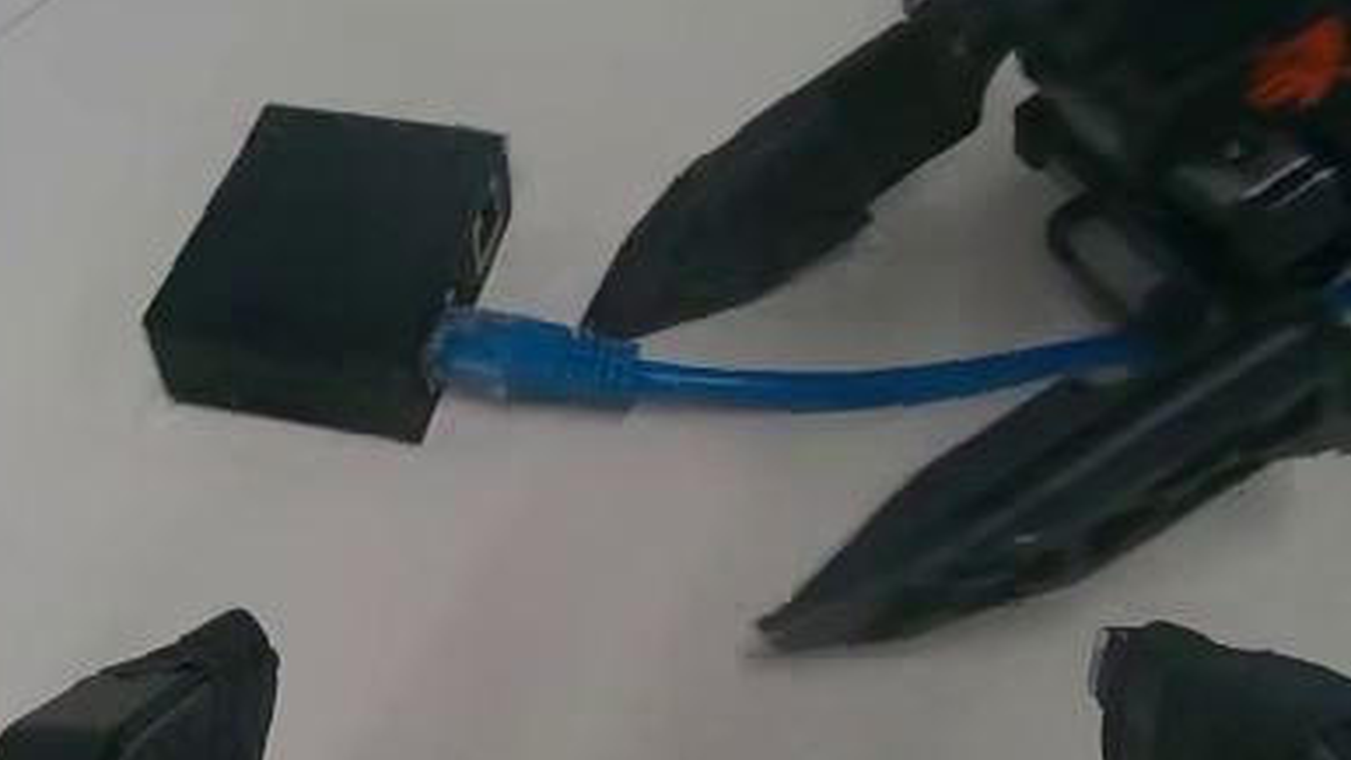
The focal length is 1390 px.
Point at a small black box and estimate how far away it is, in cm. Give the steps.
Pixel: (344, 229)
Endpoints: (191, 240), (477, 292)
Apparent size = √((477 - 191)² + (292 - 240)²) = 291 px
Real size ≈ 4.8 cm
Distance from the camera = focal length × real size / apparent size = 1390 × 4.8 / 291 = 22.9 cm
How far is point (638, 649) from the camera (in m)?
0.195
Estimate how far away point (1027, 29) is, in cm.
19.9
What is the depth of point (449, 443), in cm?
21.9
